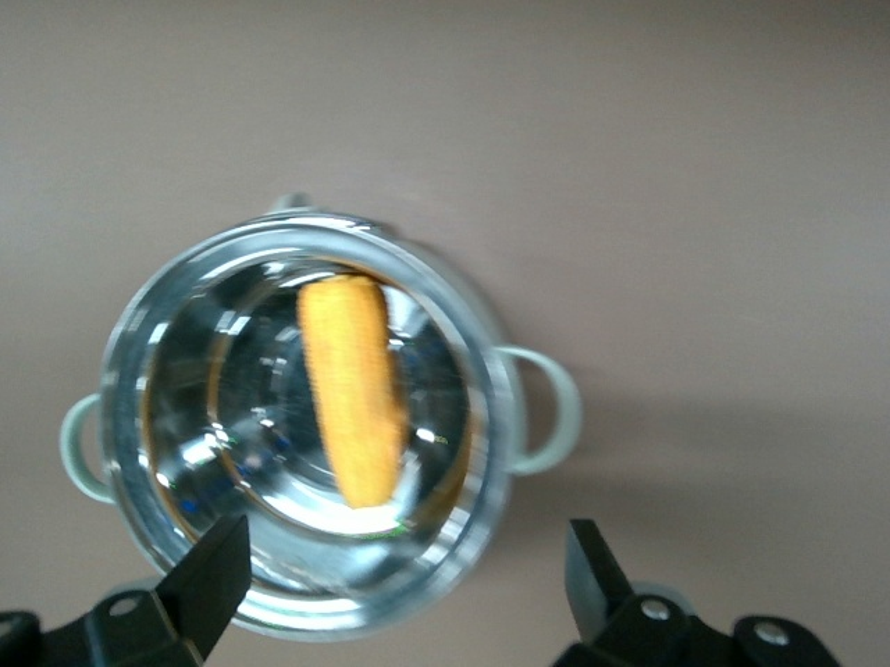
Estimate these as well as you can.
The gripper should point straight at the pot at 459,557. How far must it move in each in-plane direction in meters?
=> Right: 0.018 m; down: 0.071 m.
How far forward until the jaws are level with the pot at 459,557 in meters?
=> 0.111 m.
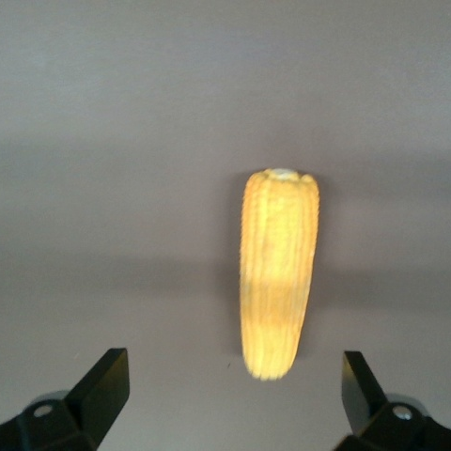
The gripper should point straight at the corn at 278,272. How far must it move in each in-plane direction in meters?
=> Right: 0.022 m; up: 0.022 m.
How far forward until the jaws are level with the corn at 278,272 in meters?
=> 0.073 m.
